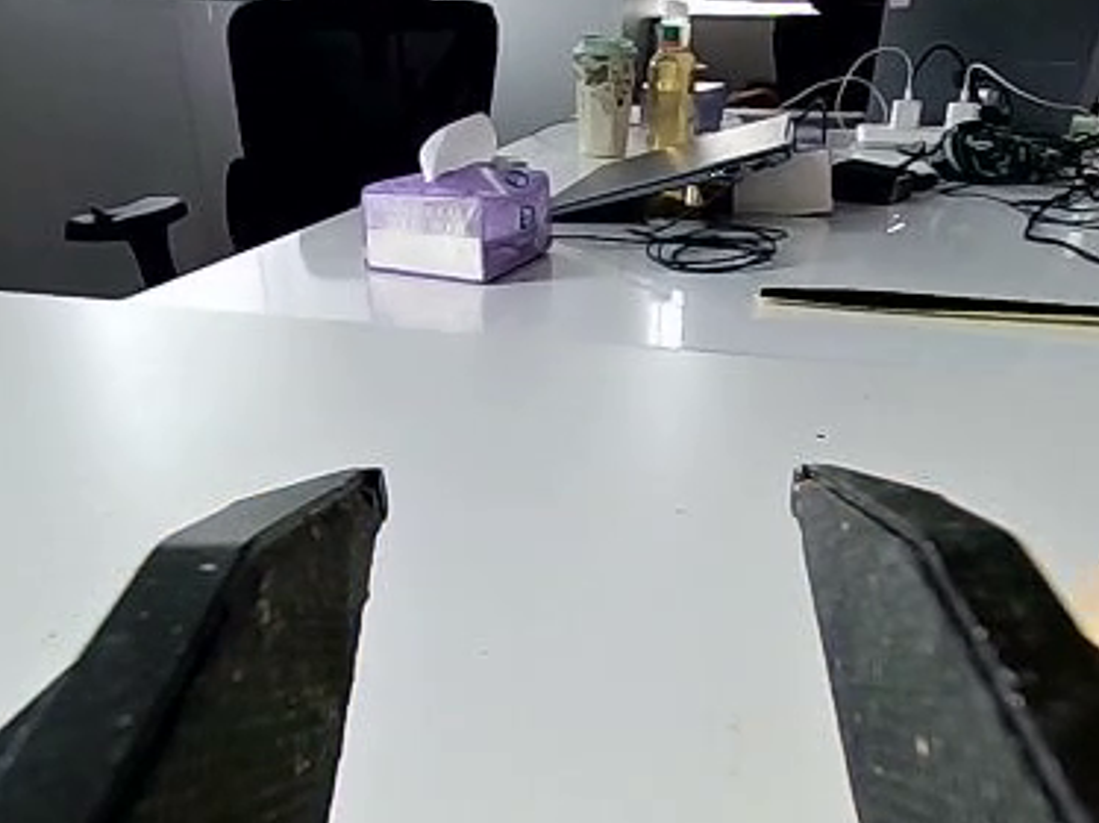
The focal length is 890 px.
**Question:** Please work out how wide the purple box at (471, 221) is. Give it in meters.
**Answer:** 0.072

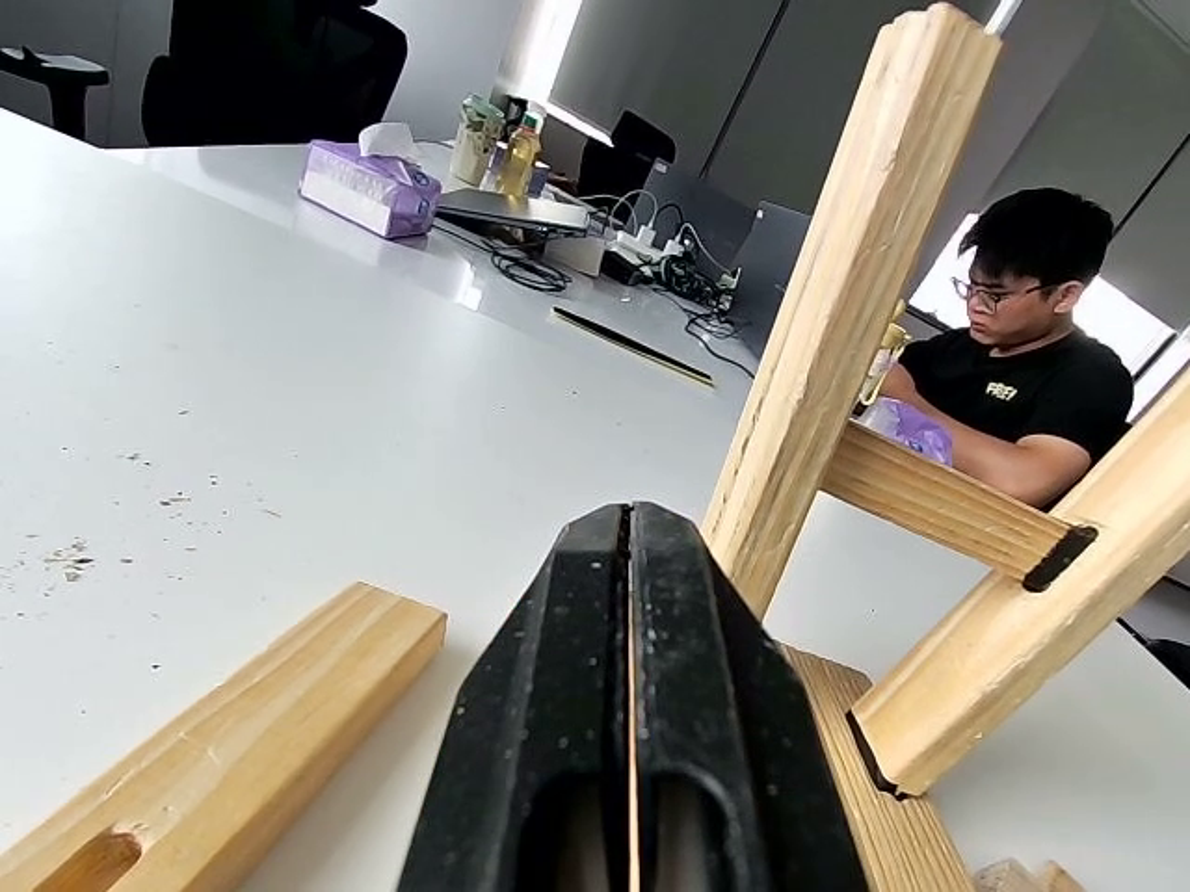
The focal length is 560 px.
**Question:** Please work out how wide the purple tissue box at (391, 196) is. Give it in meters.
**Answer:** 0.071

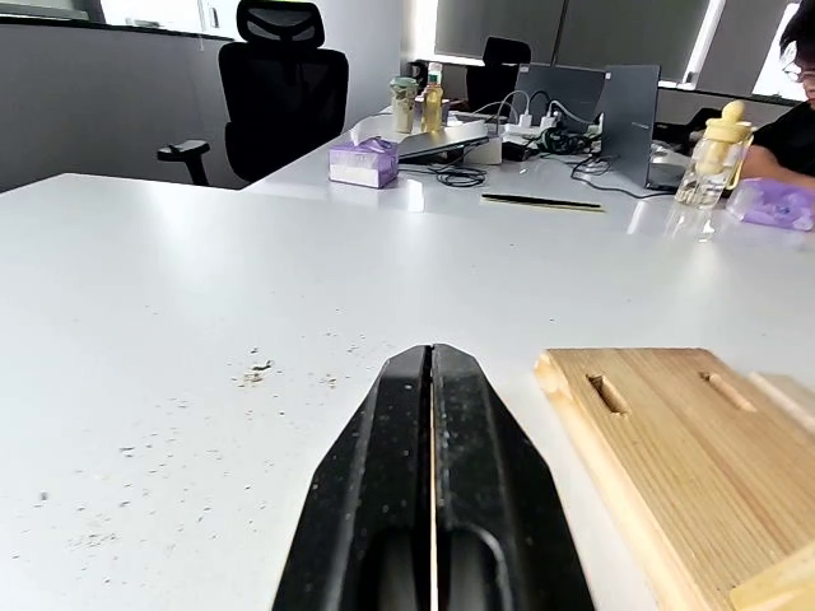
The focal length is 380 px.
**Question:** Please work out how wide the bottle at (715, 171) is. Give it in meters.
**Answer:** 0.087

